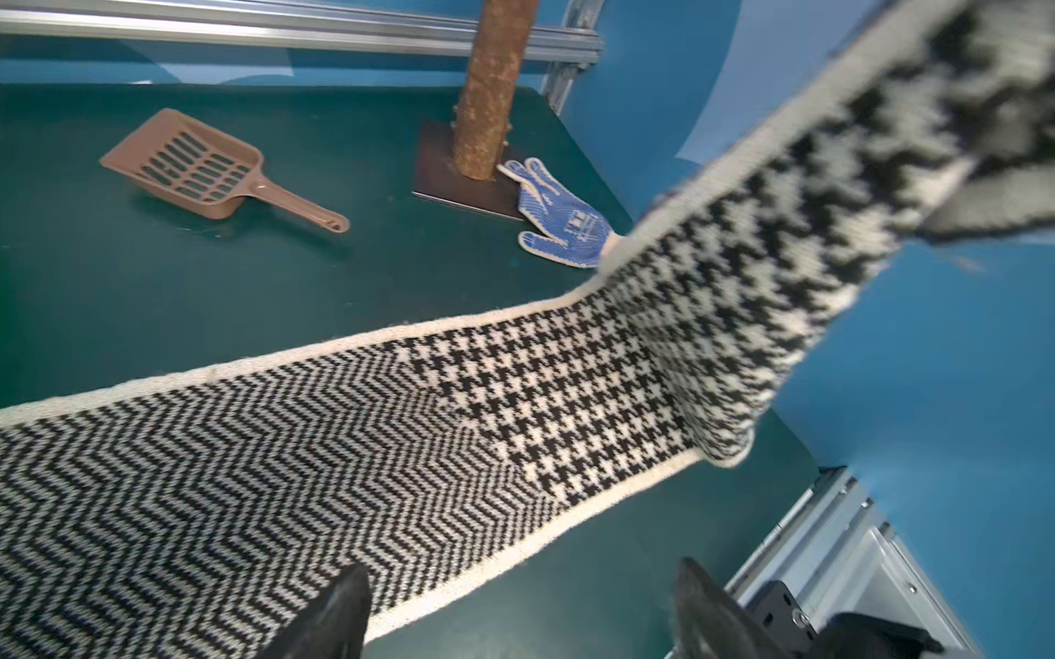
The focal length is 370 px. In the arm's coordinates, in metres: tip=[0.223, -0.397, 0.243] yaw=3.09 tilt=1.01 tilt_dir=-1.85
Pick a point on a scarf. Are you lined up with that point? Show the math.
Scarf: pixel (257, 457)
Going straight down, the gripper lands at: (425, 558)
Offset right in the picture ≈ -0.130 m
Offset up in the picture ≈ 0.062 m
Picture right, in the arm's axes = (cos(yaw), sin(yaw)) = (cos(3.09), sin(3.09)) = (-0.999, 0.052)
Picture up, in the arm's axes = (-sin(yaw), cos(yaw)) = (-0.052, -0.999)
Move = offset right · picture right + offset up · picture up = -0.130 · (-0.999, 0.052) + 0.062 · (-0.052, -0.999) = (0.127, -0.069) m
New position = tip + move = (0.223, -0.397) + (0.127, -0.069) = (0.350, -0.466) m
Length of the move = √(0.127² + (-0.069)²) = 0.145 m
Lined up (within 0.02 m)? 0.145 ≥ 0.02, so no
